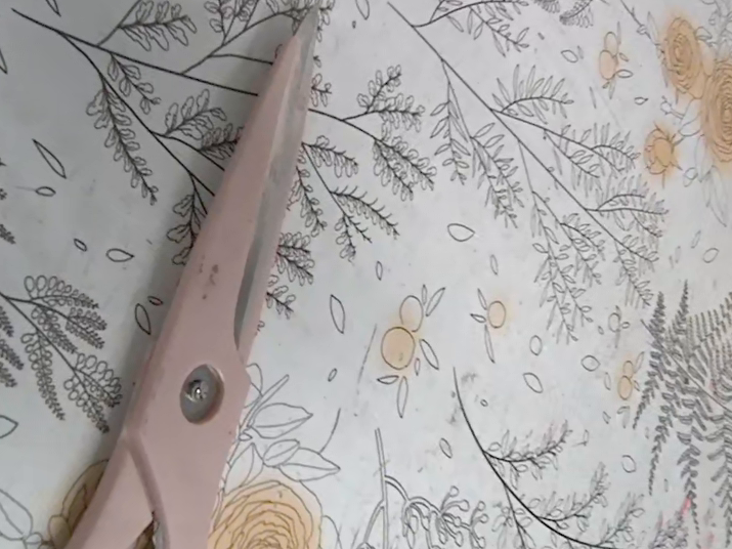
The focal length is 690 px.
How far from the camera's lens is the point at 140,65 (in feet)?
0.46

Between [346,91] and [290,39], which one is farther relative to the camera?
[346,91]

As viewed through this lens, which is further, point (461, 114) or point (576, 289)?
point (576, 289)

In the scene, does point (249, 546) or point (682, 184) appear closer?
point (249, 546)

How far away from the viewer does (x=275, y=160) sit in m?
0.16

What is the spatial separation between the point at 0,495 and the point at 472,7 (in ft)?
0.57

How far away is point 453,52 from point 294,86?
67 mm

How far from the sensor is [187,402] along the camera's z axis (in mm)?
147

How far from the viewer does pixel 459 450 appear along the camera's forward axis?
22.0 centimetres

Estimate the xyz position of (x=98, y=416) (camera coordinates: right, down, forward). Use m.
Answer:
(-0.057, 0.028, 0.141)

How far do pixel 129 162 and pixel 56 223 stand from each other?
0.02 m

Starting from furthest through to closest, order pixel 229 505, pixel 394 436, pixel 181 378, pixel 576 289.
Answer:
1. pixel 576 289
2. pixel 394 436
3. pixel 229 505
4. pixel 181 378

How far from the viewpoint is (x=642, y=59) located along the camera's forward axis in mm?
275

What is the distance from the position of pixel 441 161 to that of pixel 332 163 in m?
0.04

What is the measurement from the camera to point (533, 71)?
0.762ft

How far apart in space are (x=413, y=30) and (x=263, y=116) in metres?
0.07

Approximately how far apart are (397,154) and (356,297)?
1.53 inches

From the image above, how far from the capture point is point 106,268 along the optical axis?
140mm

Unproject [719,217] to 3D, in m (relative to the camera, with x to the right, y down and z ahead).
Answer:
(0.141, -0.024, 0.320)

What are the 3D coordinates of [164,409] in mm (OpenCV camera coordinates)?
(-42, 26, 141)

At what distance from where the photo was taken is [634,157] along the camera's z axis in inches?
10.80

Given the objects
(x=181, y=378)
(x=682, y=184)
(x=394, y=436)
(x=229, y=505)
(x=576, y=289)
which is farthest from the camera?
(x=682, y=184)

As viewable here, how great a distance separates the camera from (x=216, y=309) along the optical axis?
148 millimetres
